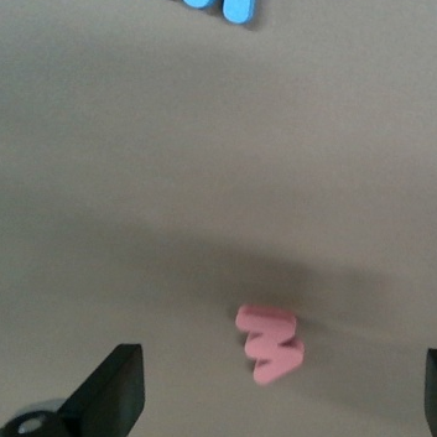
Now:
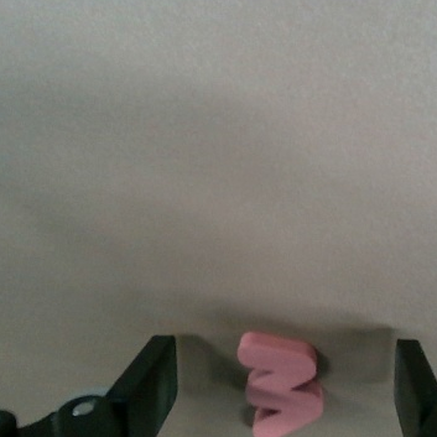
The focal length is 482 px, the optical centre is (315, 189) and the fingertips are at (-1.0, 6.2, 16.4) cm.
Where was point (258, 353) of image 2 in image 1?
[250, 321]
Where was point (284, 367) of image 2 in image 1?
[270, 330]
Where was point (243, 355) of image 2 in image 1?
[238, 323]
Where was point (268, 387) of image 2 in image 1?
[260, 345]
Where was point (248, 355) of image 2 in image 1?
[242, 323]
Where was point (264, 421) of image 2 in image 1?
[258, 369]
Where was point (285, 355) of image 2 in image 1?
[270, 322]
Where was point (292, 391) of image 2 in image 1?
[281, 347]
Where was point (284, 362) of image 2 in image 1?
[270, 326]
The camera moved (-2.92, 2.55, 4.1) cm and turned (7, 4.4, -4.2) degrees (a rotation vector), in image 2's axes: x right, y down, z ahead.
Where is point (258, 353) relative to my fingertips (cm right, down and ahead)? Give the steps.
Same point in image 1: (250, 321)
Lens distortion: small
Without the rotation = (250, 321) rotated by (-7, -4.4, 4.2) degrees = (196, 382)
Parallax in x = 196 − 258 = -62 px
Pixels from centre = 196 − 315 = -119 px
Depth = (focal length × move right − pixels from centre × move ahead) ÷ parallax = (482 × (-2.92) − (-119) × 4.1) ÷ (-62) = (-1407.44 − (-487.9)) ÷ (-62) = -919.54 ÷ (-62) = 14.8 cm
Right of the camera = (x − centre x) × depth ÷ focal length = (258 − 315) × 14.8 ÷ 482 = -1.8 cm
Down from the camera = (y − centre y) × depth ÷ focal length = (353 − 189) × 14.8 ÷ 482 = 5.0 cm
From the fingertips = (right, down, depth) − fingertips = (-1.8, 5.0, 14.8) − (-1.0, 6.2, 16.4) = (-0.8, -1.2, -1.6) cm
Between the fingers? maybe
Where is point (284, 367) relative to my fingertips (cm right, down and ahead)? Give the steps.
Same point in image 1: (270, 330)
Lens distortion: small
Without the rotation = (270, 330) rotated by (-7, -4.4, 4.2) degrees = (216, 393)
Parallax in x = 216 − 284 = -68 px
Pixels from centre = 216 − 315 = -99 px
Depth = (focal length × move right − pixels from centre × move ahead) ÷ parallax = (482 × (-2.92) − (-99) × 4.1) ÷ (-68) = (-1407.44 − (-405.9)) ÷ (-68) = -1001.54 ÷ (-68) = 14.7 cm
Right of the camera = (x − centre x) × depth ÷ focal length = (284 − 315) × 14.7 ÷ 482 = -0.9 cm
Down from the camera = (y − centre y) × depth ÷ focal length = (367 − 189) × 14.7 ÷ 482 = 5.4 cm
From the fingertips = (right, down, depth) − fingertips = (-0.9, 5.4, 14.7) − (-1.0, 6.2, 16.4) = (0.1, -0.8, -1.7) cm
Between the fingers? yes
